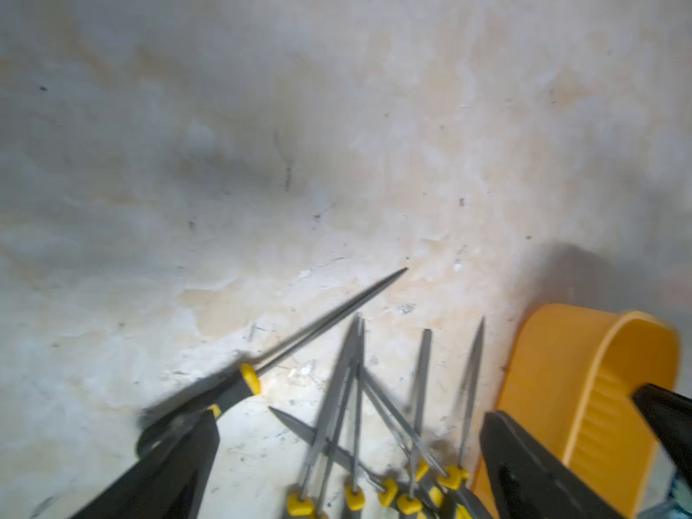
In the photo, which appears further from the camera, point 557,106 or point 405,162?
point 557,106

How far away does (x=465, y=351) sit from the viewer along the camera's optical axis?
24.1 cm

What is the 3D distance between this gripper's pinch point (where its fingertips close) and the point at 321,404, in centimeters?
10.7

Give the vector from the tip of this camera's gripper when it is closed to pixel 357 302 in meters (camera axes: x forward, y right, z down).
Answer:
(0.097, 0.005, -0.025)

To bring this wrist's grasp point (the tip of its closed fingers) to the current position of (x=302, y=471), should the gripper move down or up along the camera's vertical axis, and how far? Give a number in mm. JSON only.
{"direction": "down", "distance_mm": 82}

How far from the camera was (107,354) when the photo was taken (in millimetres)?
142

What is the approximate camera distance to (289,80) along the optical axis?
0.159 m

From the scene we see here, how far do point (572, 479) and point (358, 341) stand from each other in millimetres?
141

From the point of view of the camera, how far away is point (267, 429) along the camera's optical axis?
0.180 metres

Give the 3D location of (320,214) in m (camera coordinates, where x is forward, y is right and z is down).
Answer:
(0.175, -0.015, -0.025)

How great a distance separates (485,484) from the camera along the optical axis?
25.3 cm

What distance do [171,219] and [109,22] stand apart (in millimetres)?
80

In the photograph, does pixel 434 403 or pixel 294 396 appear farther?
pixel 434 403

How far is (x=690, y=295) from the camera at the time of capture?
0.424 metres

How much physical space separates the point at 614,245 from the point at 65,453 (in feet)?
1.574

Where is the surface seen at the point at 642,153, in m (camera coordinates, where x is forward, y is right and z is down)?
(0.315, 0.332, -0.111)

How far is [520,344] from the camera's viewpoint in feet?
0.838

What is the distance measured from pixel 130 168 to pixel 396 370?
0.196 meters

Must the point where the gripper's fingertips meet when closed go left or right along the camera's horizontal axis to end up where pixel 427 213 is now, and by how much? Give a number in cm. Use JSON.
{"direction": "right", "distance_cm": 5.5}

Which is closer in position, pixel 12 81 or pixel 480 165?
pixel 12 81

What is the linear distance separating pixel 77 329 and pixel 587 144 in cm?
40.5

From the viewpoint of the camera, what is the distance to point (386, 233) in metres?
0.195

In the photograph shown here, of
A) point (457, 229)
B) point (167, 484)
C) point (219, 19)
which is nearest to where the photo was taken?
point (167, 484)

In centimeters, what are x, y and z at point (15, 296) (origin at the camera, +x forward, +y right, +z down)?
(12.7, -14.0, 1.4)

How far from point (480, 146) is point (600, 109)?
0.164 metres

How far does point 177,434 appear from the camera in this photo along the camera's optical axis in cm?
7.0

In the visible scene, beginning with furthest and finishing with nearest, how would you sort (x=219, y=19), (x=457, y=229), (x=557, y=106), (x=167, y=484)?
(x=557, y=106)
(x=457, y=229)
(x=219, y=19)
(x=167, y=484)
